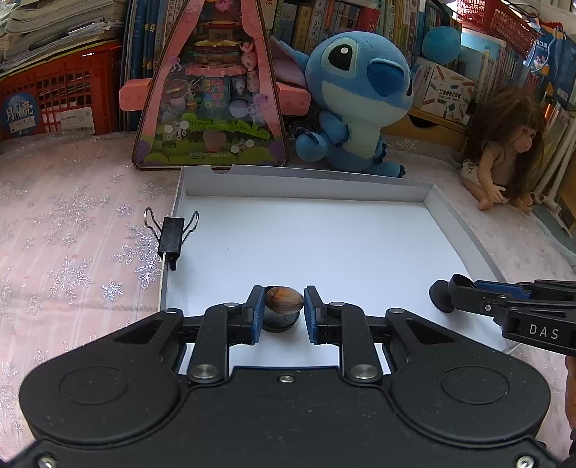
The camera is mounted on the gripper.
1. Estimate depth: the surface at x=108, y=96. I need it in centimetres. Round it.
27 centimetres.
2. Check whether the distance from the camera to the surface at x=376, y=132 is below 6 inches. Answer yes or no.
No.
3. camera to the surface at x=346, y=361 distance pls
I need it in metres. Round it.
0.07 metres.
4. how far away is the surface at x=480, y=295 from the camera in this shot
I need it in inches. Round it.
6 inches.
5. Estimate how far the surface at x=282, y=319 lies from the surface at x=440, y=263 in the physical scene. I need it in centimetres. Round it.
19 centimetres.
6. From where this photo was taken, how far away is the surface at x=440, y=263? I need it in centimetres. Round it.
26 centimetres.
